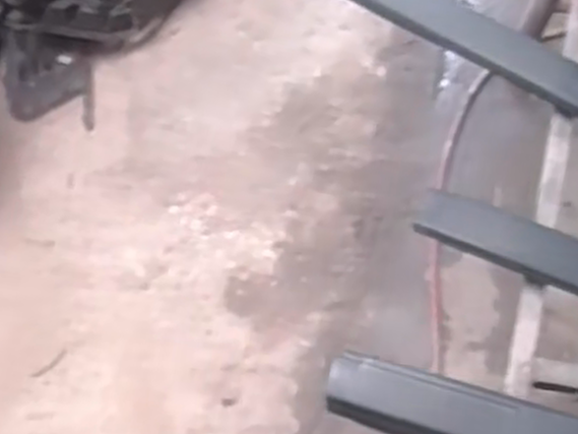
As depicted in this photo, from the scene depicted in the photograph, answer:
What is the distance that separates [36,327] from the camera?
1.41 m

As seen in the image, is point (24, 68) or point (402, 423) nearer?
point (402, 423)

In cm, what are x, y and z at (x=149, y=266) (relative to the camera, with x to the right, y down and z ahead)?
(-23.5, 8.9, 144.6)

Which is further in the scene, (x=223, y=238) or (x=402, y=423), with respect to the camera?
(x=223, y=238)

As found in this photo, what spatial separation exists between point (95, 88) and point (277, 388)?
67.8 centimetres

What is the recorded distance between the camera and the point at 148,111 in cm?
159.2

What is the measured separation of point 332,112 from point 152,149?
33.7 cm

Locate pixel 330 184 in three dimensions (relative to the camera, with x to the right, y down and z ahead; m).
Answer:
(0.078, -0.057, 1.494)

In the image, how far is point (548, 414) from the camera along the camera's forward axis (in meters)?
0.75

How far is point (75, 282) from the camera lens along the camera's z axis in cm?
145.9

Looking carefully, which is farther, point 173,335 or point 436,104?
point 436,104

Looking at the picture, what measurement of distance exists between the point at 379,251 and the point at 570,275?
0.61 meters

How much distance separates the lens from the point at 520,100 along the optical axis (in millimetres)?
1506

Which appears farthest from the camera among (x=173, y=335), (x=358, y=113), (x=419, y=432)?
(x=358, y=113)

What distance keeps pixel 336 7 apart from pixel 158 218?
1.827 feet

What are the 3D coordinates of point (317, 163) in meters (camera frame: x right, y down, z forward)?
(0.055, -0.096, 1.520)

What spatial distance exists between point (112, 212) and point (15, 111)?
0.873 feet

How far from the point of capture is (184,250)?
4.754 feet

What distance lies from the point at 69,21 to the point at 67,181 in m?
0.31

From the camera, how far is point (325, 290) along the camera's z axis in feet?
4.57

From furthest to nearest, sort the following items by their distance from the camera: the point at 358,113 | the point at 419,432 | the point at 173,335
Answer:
the point at 358,113, the point at 173,335, the point at 419,432

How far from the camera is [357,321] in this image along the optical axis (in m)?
1.35

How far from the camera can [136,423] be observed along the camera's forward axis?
1314 millimetres
